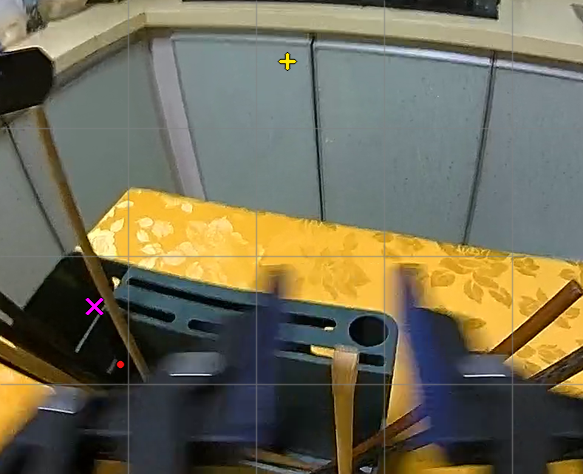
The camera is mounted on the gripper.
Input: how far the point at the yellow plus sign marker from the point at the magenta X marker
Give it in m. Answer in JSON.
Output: {"answer_m": 0.753}
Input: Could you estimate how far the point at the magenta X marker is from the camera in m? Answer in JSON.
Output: {"answer_m": 0.297}
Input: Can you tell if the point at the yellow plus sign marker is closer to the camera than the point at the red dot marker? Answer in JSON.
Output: {"answer": false}
